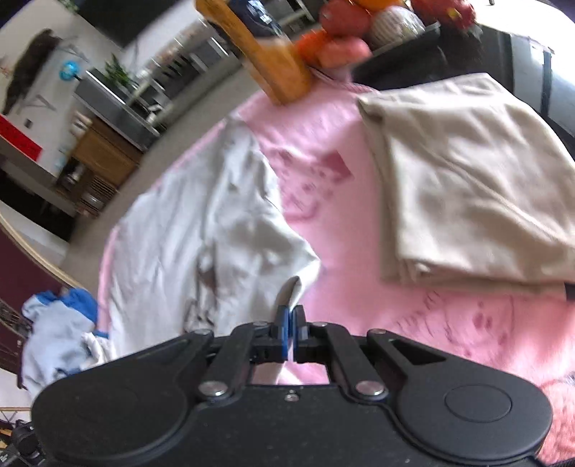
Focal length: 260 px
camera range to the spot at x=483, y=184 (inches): 7
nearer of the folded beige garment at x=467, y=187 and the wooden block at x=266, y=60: folded beige garment
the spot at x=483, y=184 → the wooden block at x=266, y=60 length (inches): 14
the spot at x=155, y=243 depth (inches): 17
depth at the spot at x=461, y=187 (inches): 7
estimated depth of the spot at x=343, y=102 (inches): 14
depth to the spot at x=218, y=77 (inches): 74
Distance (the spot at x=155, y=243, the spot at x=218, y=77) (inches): 82
